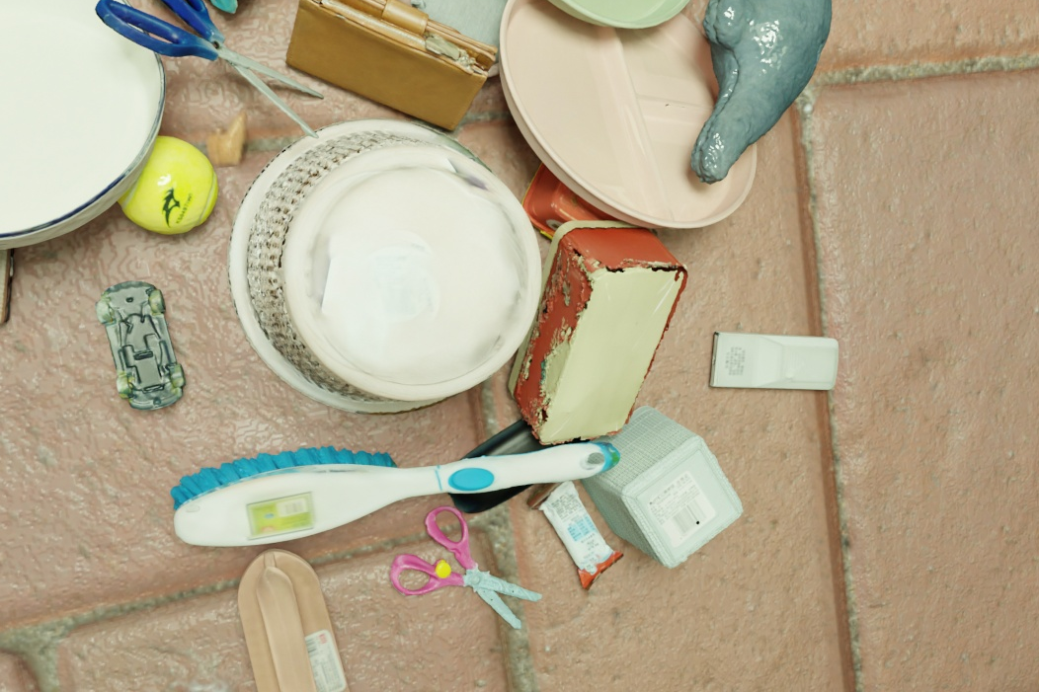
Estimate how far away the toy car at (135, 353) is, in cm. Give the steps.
Edge pixels: (124, 281), (159, 408)
Actual span across the view ≈ 9.2 cm
Span in pixels = √((159 − 124)² + (408 − 281)²) = 132 px
Focal length ≈ 910 px
Depth = focal length × actual span ÷ span in pixels = 910 × 9.2 ÷ 132 = 63.4 cm
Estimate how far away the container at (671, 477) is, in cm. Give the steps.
Edge pixels: (602, 437), (694, 552)
Actual span across the view ≈ 11.9 cm
Span in pixels = √((694 − 602)² + (552 − 437)²) = 147 px
Depth = focal length × actual span ÷ span in pixels = 910 × 11.9 ÷ 147 = 73.7 cm
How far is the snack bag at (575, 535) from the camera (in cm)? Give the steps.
Edge pixels: (543, 485), (603, 572)
Actual span across the view ≈ 8.8 cm
Span in pixels = √((603 − 543)² + (572 − 485)²) = 106 px
Depth = focal length × actual span ÷ span in pixels = 910 × 8.8 ÷ 106 = 75.5 cm
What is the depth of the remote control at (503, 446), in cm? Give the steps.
Edge pixels: (456, 507), (551, 446)
Actual span across the view ≈ 9.2 cm
Span in pixels = √((551 − 456)² + (507 − 446)²) = 113 px
Depth = focal length × actual span ÷ span in pixels = 910 × 9.2 ÷ 113 = 74.1 cm
